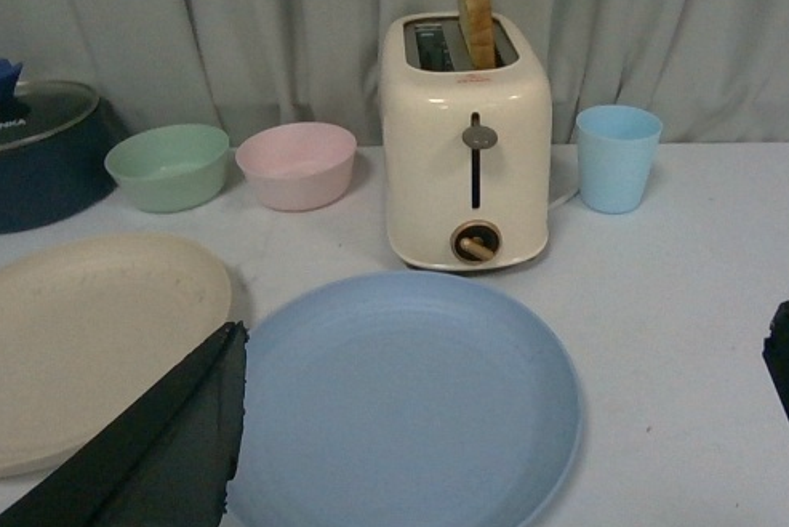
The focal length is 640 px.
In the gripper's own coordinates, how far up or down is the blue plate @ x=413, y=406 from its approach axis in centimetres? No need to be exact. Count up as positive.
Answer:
-25
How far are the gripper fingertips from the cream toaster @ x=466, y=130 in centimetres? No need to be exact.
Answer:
36
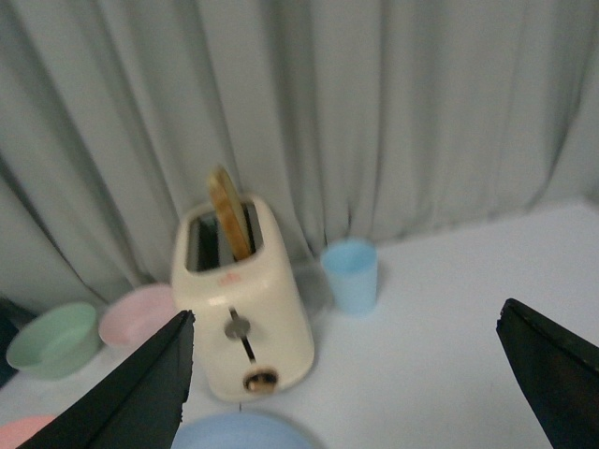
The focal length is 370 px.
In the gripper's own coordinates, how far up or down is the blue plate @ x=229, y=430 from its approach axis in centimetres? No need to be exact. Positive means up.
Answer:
-31
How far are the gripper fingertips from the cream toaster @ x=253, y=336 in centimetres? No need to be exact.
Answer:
30
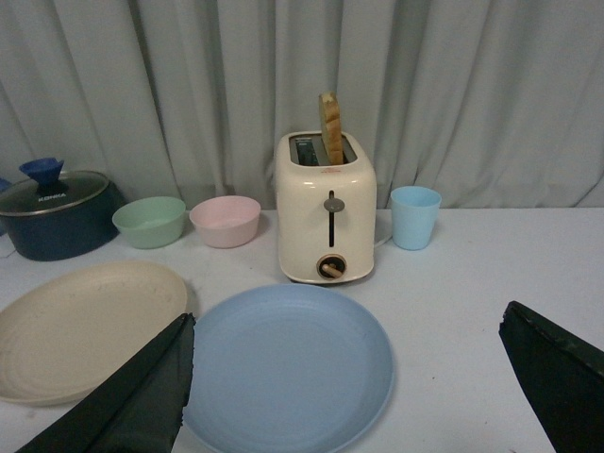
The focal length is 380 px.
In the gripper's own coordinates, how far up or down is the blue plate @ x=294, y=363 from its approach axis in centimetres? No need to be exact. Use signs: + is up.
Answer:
-25
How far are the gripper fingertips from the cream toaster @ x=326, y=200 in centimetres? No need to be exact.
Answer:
35
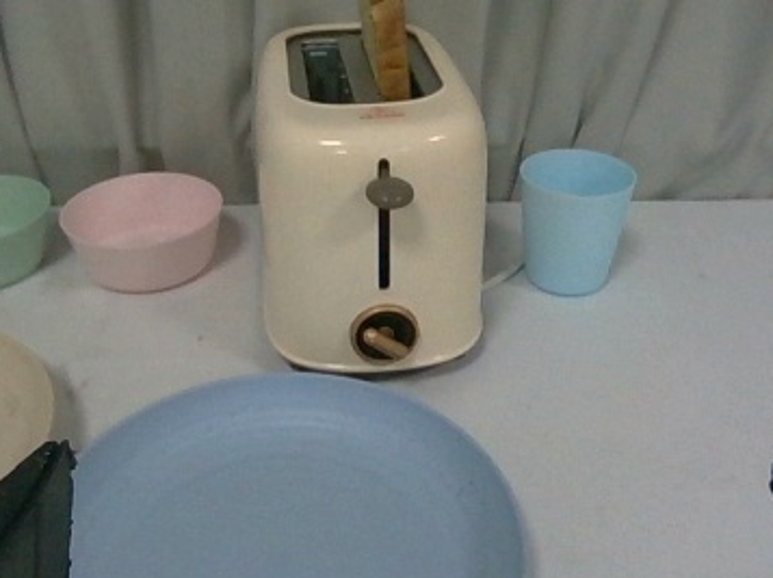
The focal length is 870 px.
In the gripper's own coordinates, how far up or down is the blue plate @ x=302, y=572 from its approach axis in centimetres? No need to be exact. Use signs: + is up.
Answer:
-25
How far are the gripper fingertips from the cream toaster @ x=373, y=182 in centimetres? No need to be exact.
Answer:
35
